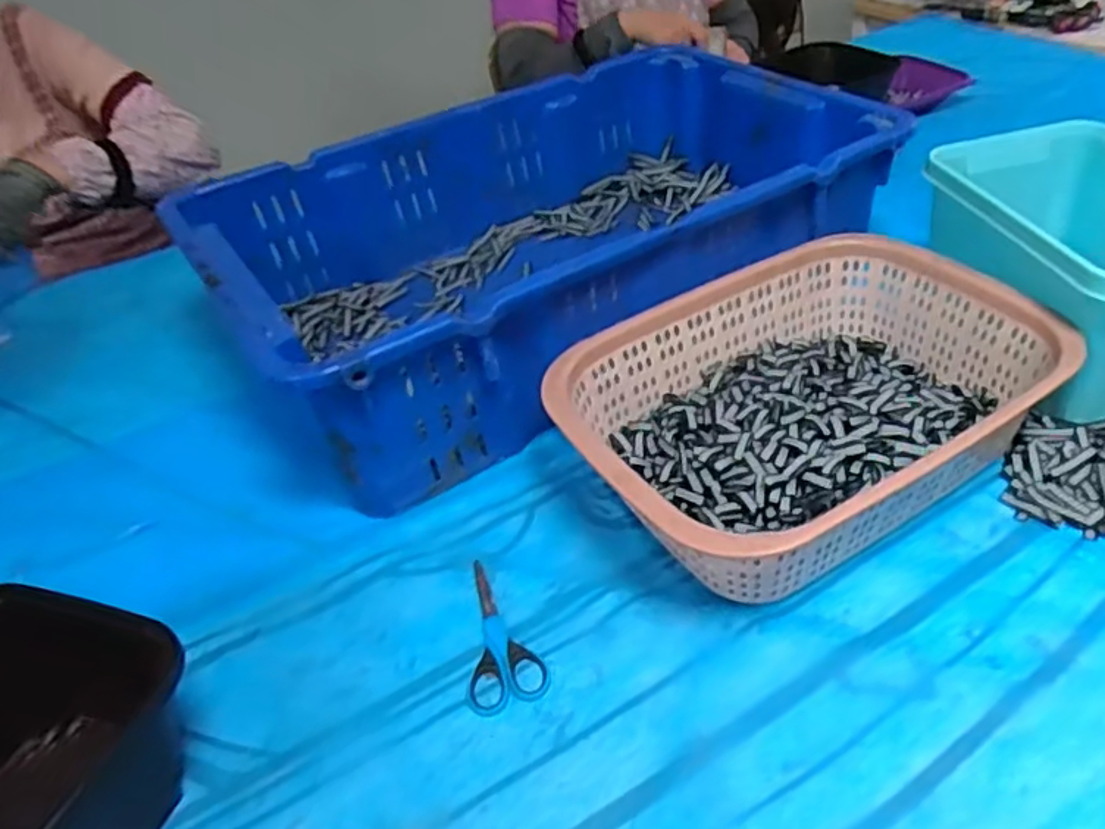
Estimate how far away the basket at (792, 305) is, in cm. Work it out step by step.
Endpoints: (645, 530), (1009, 287)
True span ~ 34.6 cm
Apparent span = sqrt((1009 - 645)**2 + (530 - 287)**2) = 438 px
Focal length ~ 820 px
Distance from the camera = focal length * true span / apparent span = 820 * 34.6 / 438 = 64.8 cm
